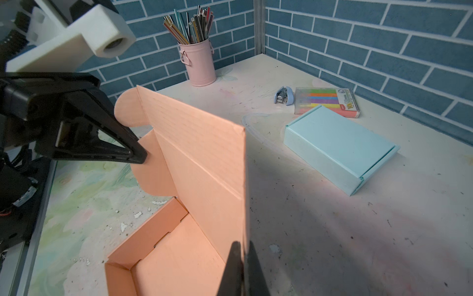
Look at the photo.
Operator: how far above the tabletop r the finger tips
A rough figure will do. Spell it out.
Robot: one hundred fifty-one millimetres
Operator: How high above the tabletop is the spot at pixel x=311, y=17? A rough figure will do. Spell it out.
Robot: one hundred twenty-six millimetres
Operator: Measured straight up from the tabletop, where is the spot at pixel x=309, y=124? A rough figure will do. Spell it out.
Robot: forty-three millimetres
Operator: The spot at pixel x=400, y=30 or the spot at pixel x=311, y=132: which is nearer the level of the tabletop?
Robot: the spot at pixel x=311, y=132
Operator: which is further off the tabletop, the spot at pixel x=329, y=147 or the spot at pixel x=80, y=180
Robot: the spot at pixel x=329, y=147
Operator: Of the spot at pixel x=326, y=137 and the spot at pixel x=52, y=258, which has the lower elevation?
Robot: the spot at pixel x=52, y=258
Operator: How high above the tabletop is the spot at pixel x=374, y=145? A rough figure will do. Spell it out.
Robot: forty-three millimetres
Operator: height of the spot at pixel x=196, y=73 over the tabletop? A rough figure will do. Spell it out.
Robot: forty-one millimetres
